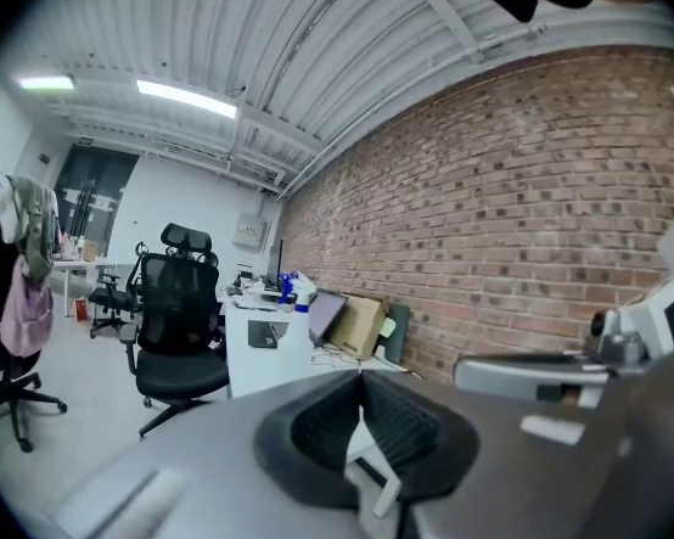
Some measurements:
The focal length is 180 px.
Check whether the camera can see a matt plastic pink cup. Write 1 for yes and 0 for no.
0

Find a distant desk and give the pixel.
(250, 371)

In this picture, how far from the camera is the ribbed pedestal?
This image doesn't seem to have a ribbed pedestal in it.

